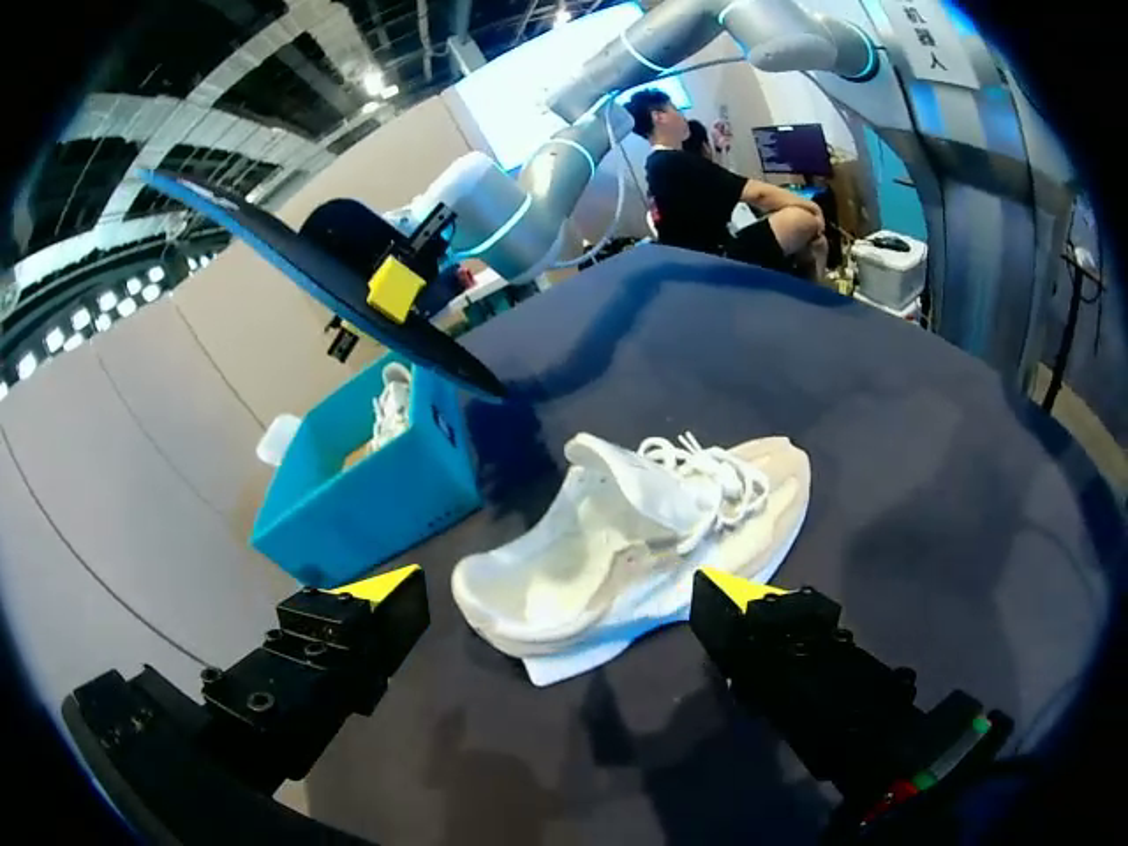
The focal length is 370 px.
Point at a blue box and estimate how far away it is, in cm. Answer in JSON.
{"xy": [330, 520], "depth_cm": 37.2}
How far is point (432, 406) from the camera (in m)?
0.481
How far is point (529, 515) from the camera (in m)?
0.401
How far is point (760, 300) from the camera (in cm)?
52.8
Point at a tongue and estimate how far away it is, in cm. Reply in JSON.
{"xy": [675, 503], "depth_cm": 19.6}
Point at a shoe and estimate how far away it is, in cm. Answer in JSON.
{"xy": [561, 598], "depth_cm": 22.8}
